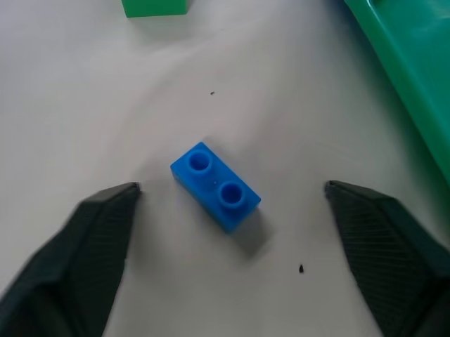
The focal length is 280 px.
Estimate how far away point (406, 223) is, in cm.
6.5
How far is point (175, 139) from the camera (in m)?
0.11
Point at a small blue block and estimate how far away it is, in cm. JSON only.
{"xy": [227, 198], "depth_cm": 9.2}
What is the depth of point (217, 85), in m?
0.12
